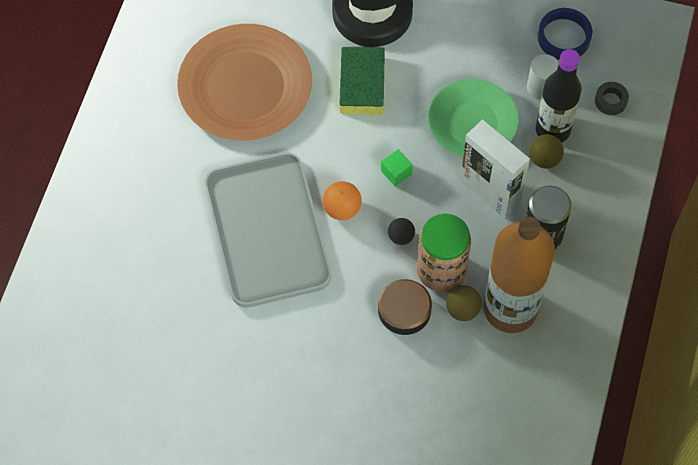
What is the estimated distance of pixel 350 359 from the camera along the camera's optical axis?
93.89 inches

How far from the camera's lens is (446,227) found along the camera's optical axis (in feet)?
7.63

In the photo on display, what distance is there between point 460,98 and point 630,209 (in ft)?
1.12

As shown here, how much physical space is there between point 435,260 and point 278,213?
0.31m

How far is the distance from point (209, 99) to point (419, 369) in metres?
0.60

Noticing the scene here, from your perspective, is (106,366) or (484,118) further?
(484,118)

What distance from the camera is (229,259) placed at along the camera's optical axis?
245.6cm

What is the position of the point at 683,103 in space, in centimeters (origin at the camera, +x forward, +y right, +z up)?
(360.7, 79.8, 30.8)

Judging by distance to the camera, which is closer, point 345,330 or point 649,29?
point 345,330

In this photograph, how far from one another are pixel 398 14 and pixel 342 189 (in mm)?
369

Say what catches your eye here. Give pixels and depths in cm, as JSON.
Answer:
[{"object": "bottle", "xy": [518, 275], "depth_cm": 219.0}]

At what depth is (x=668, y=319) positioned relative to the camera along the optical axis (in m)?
3.02

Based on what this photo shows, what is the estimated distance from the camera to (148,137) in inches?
100.54

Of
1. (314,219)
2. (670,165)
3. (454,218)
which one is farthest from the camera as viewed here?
(670,165)

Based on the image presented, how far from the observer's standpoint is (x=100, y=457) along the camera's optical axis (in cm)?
232.3

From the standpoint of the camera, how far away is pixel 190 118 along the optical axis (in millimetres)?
2544

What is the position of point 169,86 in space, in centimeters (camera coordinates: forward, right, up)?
(259.4, -30.9, 25.0)

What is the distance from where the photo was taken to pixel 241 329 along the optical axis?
7.900 feet
